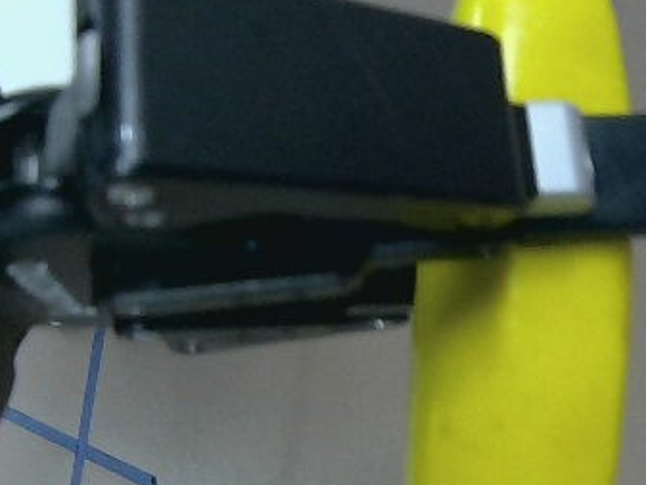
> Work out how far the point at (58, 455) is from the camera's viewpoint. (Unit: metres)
Somewhere near 0.642 m.
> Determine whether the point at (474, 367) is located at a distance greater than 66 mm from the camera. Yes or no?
Yes.
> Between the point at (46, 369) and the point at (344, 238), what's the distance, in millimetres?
It comes to 554 mm.
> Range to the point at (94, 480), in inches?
24.3 in or so.
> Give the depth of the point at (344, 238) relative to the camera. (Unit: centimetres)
The depth is 14.2 cm.
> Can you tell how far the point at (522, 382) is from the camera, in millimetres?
About 155 mm.
